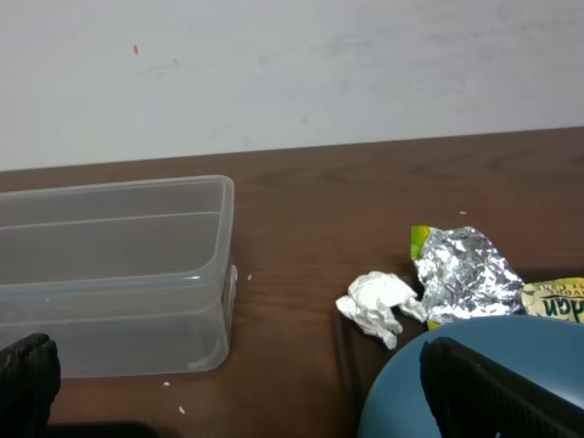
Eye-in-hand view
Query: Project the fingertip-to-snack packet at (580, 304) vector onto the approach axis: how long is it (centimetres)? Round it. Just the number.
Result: 12
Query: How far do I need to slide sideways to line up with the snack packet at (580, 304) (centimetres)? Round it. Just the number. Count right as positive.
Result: 21
